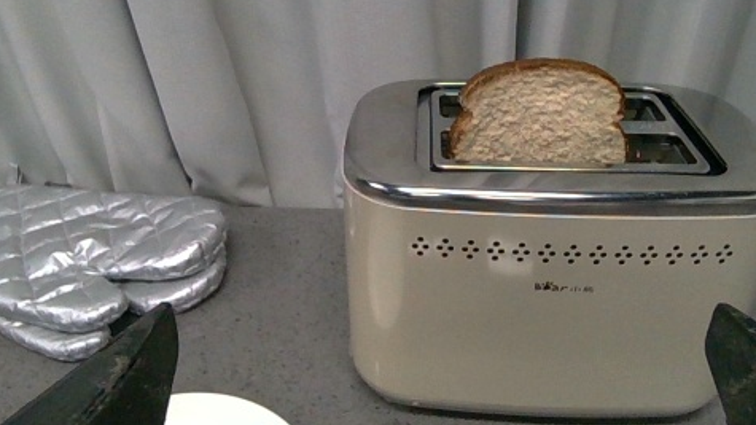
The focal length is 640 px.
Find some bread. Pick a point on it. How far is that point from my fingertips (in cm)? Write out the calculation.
Where the fingertips would meet: pixel (426, 320), depth ≈ 10.0 cm
Bread: pixel (541, 113), depth ≈ 34.2 cm
Ahead = object depth − fingertip depth = 34.2 − 10.0 = 24.2 cm
Right of the fingertips ≈ 8.2 cm
Down from the fingertips ≈ -5.7 cm
Distance = √(ahead² + right² + down²) = √(24.2² + 8.2² + (-5.7)²) = 26.2 cm
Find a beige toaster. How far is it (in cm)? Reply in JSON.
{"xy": [568, 265], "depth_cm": 33.7}
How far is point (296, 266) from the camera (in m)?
0.557
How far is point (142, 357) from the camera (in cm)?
8.6
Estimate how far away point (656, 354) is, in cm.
37.1
